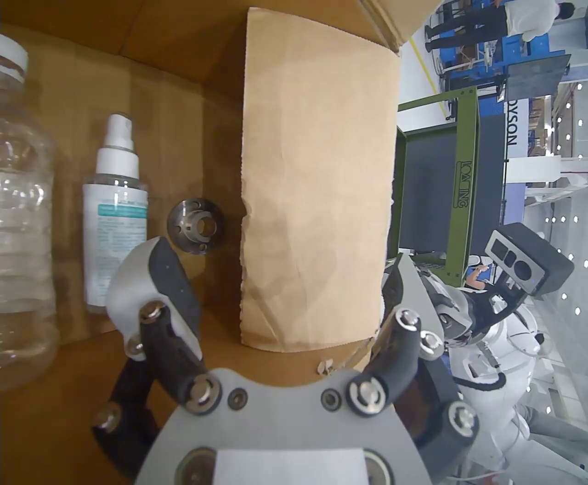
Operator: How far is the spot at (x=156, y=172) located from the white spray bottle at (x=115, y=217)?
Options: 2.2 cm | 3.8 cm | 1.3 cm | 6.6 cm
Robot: 6.6 cm
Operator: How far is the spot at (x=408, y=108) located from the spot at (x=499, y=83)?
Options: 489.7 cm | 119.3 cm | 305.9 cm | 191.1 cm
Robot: 489.7 cm
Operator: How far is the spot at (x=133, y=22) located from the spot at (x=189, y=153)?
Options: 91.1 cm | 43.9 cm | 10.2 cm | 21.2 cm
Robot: 10.2 cm
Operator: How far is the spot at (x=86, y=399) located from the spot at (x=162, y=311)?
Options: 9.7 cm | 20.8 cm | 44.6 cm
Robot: 9.7 cm
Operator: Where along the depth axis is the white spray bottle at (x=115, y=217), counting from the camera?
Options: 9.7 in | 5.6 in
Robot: 5.6 in
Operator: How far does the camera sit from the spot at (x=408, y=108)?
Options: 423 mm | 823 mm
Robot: 823 mm
